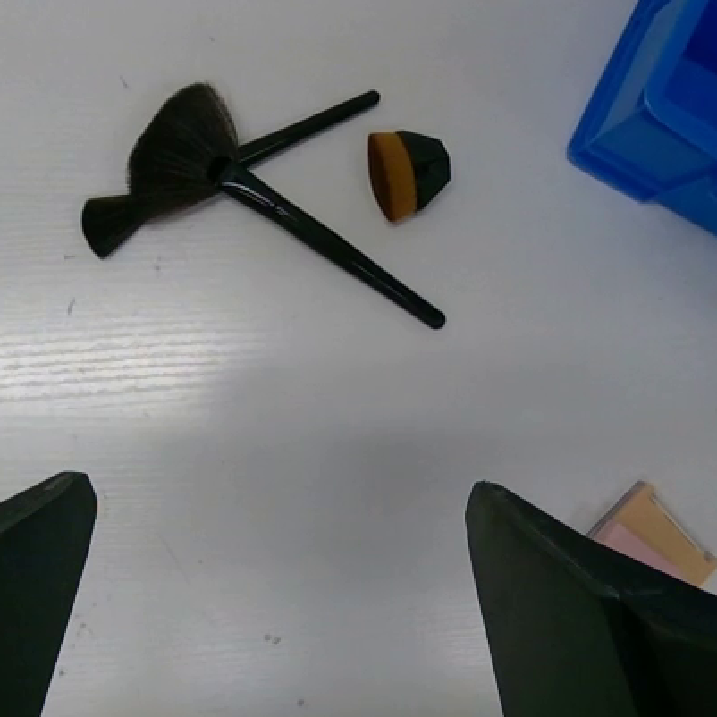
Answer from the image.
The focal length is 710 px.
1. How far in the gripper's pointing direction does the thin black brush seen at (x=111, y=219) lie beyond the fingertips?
Around 22.5 centimetres
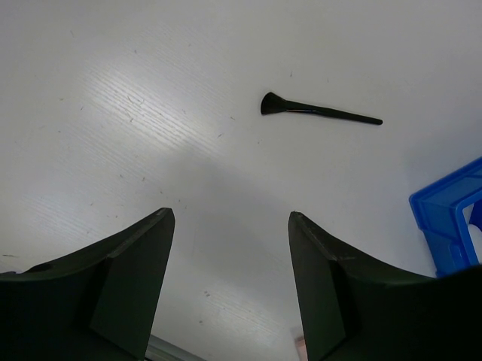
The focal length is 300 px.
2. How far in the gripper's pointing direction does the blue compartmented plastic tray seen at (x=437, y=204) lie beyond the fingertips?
Around 14.0 centimetres
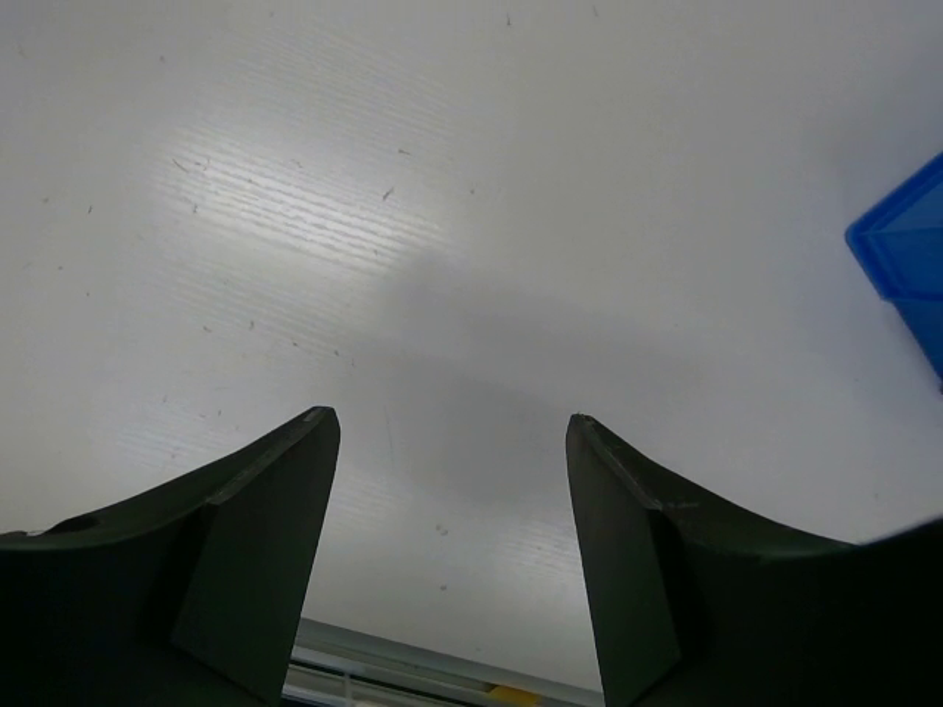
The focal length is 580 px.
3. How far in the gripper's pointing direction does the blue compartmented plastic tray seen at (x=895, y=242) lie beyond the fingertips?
Around 18.6 centimetres
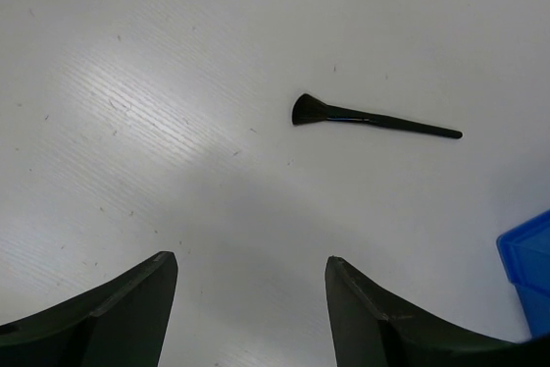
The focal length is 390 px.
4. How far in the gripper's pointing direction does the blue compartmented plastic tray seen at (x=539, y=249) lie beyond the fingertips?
Around 12.4 centimetres
